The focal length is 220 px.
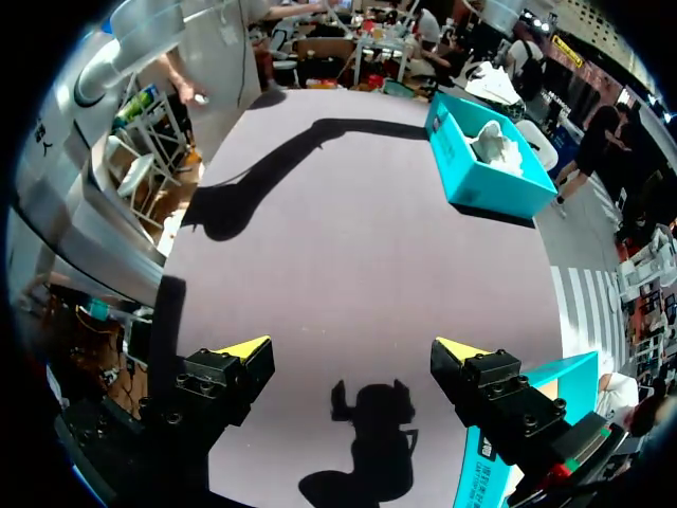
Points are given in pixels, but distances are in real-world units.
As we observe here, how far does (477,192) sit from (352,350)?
0.432 m

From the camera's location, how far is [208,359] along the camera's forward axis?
66mm

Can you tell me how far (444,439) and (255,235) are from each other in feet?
1.762

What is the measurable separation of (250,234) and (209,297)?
15.1 cm

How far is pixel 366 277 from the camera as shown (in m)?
0.399

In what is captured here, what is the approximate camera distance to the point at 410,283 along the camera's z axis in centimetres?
40.2

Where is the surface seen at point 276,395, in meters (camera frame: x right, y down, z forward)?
(-0.125, 0.220, 0.300)

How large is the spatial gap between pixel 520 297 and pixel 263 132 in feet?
2.725

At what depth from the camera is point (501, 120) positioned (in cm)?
54.3

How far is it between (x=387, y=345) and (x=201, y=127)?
113.9 centimetres

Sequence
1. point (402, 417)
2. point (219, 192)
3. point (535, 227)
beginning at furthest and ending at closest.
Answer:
point (535, 227)
point (219, 192)
point (402, 417)

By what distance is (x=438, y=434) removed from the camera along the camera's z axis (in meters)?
0.284

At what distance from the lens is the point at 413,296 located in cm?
39.1

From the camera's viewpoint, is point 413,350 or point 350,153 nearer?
point 413,350

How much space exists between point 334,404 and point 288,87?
3.059 metres

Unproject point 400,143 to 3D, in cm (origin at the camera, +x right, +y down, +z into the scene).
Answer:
(13.6, -34.0, 57.5)

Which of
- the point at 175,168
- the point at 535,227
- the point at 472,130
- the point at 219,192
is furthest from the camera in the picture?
the point at 175,168

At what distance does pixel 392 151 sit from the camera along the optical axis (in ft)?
1.815

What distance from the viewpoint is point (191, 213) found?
0.426 m

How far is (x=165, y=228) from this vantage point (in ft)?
2.653

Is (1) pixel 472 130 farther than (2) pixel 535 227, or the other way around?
(1) pixel 472 130

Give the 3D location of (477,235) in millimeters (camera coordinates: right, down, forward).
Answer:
(290, -58, 462)

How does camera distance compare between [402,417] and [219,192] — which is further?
[219,192]
